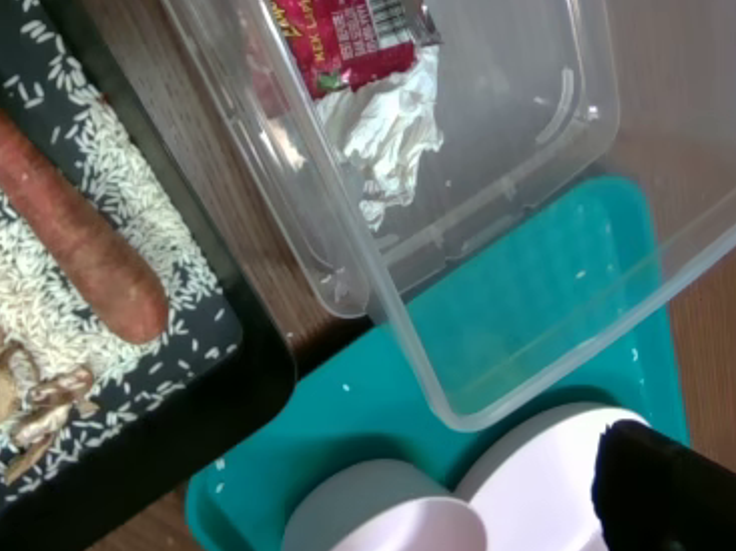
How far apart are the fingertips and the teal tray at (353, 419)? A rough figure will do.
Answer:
Close to 11 inches.
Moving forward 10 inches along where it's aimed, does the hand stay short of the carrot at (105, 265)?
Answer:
No
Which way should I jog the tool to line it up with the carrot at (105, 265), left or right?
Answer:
Left, no doubt.
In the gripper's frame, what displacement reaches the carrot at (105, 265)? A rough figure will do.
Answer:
The TCP reaches the carrot at (105, 265) after a tool-frame translation of 3 inches left, 2 inches down and 6 inches forward.
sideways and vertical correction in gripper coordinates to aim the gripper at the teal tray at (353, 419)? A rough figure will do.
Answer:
It's 1 inch right and 7 inches down in the gripper's frame.
